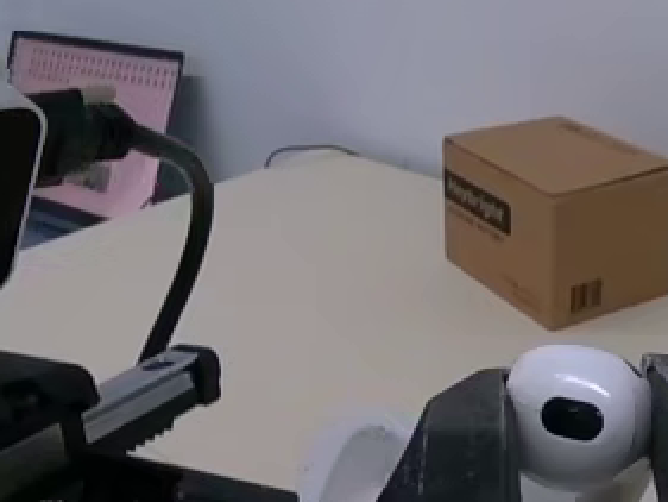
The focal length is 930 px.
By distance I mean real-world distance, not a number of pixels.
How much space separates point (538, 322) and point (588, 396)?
0.497 metres

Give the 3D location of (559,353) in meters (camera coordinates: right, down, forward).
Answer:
(0.024, 0.011, 0.096)

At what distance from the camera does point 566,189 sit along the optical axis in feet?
1.781

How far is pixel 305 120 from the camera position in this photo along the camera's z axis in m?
0.912

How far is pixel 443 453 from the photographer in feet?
0.244

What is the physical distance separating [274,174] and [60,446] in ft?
2.302

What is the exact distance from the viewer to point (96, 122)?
0.596 feet

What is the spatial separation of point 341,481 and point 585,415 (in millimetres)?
41

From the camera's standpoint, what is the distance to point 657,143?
0.650m

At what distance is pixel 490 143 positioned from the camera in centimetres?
62.4

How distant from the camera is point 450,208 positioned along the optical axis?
2.140 ft

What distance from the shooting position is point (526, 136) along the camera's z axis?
636 millimetres

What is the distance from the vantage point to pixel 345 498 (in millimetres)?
121

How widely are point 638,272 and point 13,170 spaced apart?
486 mm

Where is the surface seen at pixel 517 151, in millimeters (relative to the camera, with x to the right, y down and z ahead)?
(122, -67, 612)

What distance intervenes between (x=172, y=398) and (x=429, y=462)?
13.1cm

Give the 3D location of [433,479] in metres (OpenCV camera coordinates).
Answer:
(0.008, 0.018, 0.071)
